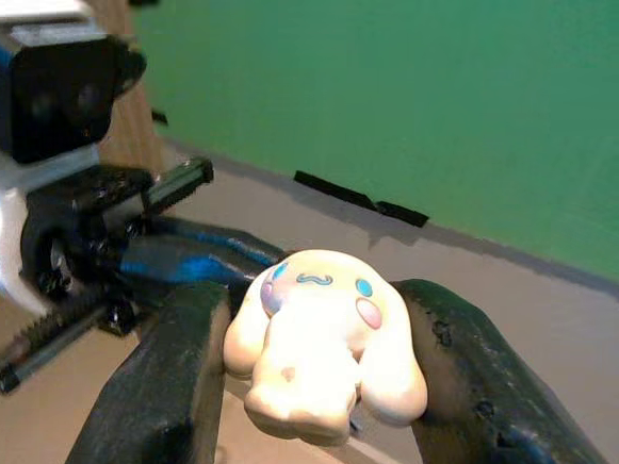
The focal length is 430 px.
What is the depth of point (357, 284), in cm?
8.7
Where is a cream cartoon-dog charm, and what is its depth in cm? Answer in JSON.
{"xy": [319, 332], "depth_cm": 8.0}
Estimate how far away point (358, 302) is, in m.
0.084
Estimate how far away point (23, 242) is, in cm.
14.9
